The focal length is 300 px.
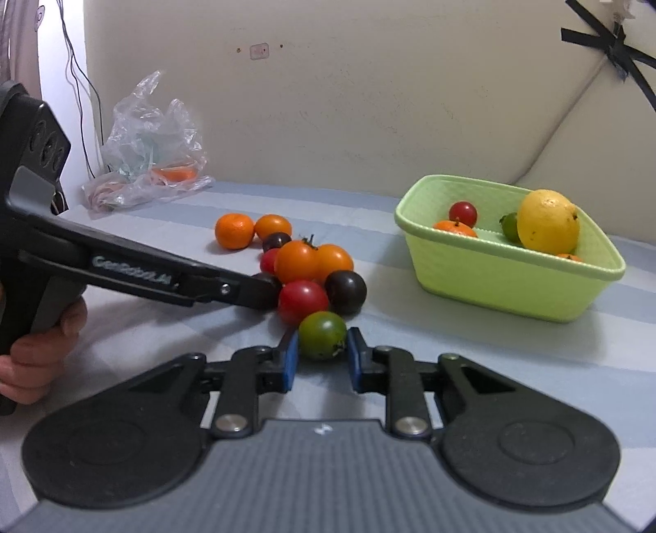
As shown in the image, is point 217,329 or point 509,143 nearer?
point 217,329

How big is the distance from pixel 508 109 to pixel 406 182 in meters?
0.176

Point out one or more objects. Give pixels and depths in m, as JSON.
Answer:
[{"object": "green basket", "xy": [513, 283], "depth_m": 0.163}, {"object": "green tomato", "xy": [323, 341], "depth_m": 0.139}, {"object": "lemon", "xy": [548, 222], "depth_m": 0.199}]

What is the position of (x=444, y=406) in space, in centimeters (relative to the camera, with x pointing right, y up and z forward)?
(3.6, -4.2, 7.8)

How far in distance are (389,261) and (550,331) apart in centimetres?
14.2

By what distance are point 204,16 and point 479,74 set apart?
1.450 ft

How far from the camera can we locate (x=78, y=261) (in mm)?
90

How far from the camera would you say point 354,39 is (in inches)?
12.56

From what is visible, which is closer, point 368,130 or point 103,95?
point 368,130

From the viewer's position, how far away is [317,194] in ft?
1.380

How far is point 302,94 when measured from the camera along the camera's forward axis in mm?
390

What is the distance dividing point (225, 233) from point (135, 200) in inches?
10.64

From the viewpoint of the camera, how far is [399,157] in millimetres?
385

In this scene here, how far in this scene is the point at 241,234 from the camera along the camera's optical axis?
275 mm

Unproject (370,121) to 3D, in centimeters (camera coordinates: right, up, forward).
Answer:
(6.6, 19.1, 37.7)

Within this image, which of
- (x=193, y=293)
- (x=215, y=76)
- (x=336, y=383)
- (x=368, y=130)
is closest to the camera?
(x=193, y=293)

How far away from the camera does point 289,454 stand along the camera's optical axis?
47 mm

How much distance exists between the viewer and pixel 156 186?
43.8cm
